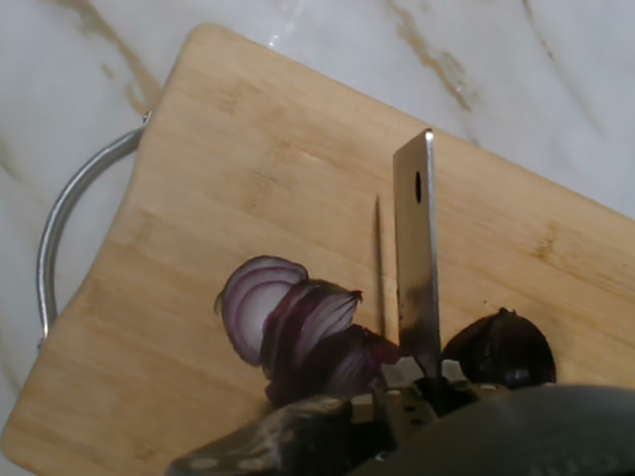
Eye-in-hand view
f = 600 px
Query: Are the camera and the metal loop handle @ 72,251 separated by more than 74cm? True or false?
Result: false
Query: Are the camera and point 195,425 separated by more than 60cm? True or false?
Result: false
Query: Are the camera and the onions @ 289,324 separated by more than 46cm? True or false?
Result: false
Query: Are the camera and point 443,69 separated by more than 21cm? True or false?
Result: true
